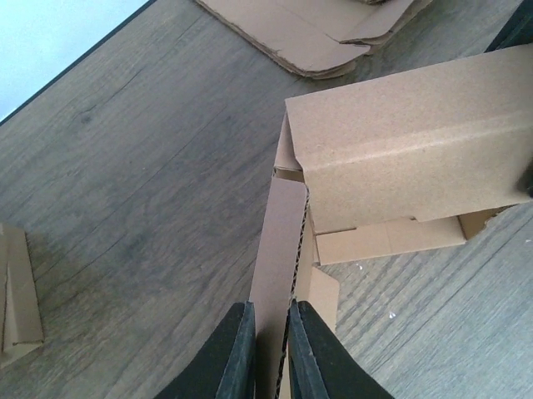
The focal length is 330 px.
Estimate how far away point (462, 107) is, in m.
0.11
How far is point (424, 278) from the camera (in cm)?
28.4
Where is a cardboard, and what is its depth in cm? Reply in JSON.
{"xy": [21, 328], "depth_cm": 30.9}
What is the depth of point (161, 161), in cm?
37.3
